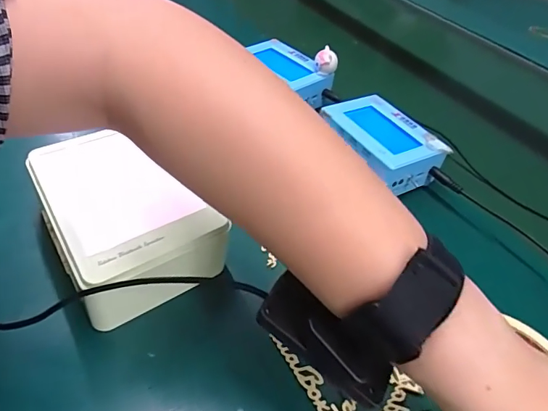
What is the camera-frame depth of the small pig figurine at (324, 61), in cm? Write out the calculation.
Edges: (327, 45), (326, 74)
True span across the view: about 3.2 cm
Span in the image = sqrt((327 - 326)^2 + (74 - 45)^2) = 29 px
Focal length: about 430 px
Depth = focal length * true span / span in the image = 430 * 3.2 / 29 = 47.4 cm
